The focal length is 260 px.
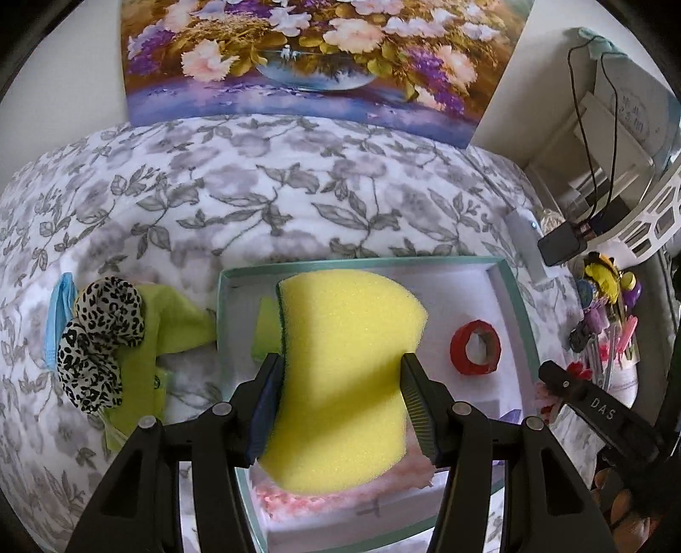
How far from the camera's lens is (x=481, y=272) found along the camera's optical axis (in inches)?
10.63

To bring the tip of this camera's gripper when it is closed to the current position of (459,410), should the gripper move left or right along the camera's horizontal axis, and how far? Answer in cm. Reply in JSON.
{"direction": "right", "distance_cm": 3.9}

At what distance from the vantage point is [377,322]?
0.368 feet

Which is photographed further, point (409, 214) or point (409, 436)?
point (409, 214)

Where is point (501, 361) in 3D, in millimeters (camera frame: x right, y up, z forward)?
(171, -73, 231)

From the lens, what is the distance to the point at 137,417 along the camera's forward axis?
122 mm

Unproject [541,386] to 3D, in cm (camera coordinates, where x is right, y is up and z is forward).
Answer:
(17.9, -8.4, 16.9)

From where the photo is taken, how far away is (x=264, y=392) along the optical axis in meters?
0.09

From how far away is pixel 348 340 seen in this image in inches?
4.14

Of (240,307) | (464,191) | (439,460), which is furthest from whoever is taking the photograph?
(464,191)

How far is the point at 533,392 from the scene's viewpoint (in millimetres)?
210

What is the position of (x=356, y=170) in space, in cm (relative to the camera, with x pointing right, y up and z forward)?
(2.1, 14.5, 28.9)

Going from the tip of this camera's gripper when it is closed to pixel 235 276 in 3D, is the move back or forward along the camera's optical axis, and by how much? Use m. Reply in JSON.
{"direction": "forward", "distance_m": 0.060}

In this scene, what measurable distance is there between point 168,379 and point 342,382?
155 millimetres

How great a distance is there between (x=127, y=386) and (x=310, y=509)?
6.02 inches

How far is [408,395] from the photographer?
0.10 m

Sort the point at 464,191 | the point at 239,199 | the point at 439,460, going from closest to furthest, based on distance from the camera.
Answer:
the point at 439,460 < the point at 239,199 < the point at 464,191

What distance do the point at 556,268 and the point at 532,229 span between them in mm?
68

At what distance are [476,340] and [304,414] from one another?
0.20 meters

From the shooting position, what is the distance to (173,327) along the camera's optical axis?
0.531 ft

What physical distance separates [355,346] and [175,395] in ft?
0.52

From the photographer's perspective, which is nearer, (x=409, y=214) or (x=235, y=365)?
(x=235, y=365)

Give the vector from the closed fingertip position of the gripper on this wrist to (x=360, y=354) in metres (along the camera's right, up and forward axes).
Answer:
(0.009, 0.009, -0.025)

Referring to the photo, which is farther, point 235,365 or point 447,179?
point 447,179

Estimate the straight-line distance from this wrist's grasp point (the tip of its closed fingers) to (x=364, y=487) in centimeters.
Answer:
10.0

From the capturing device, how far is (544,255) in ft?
0.90

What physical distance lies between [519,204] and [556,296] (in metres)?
0.17
